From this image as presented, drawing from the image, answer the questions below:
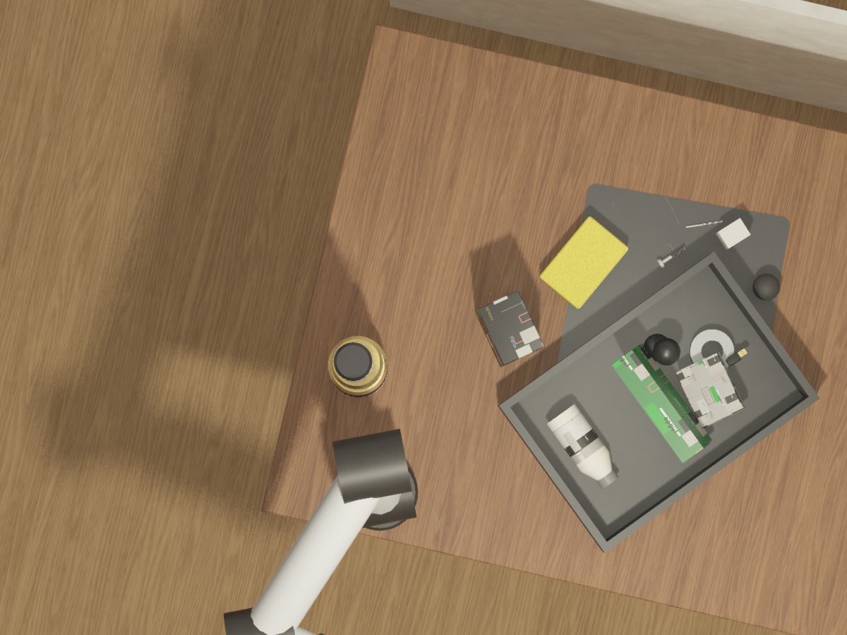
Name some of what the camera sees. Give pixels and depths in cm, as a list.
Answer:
- block [733, 233]: 502.8 cm

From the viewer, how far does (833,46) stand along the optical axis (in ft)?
16.884

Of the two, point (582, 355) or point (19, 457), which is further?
point (19, 457)

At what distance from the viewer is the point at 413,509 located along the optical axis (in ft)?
15.937

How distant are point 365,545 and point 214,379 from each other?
379mm

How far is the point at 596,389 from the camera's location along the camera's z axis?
16.596 feet

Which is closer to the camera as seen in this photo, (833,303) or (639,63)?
(833,303)

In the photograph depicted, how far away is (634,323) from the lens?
5.062 metres

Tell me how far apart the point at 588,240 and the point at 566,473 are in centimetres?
33.9

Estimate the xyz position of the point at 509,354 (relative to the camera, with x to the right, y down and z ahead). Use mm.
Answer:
(121, 52, 4902)

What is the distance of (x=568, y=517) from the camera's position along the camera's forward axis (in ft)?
16.589

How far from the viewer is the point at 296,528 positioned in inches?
231.69

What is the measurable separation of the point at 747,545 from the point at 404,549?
0.971 metres

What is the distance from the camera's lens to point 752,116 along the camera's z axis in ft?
16.660

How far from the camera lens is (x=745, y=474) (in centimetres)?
506.0

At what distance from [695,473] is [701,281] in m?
0.280

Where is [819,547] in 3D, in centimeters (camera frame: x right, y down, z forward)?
(57.6, 33.4, 505.8)
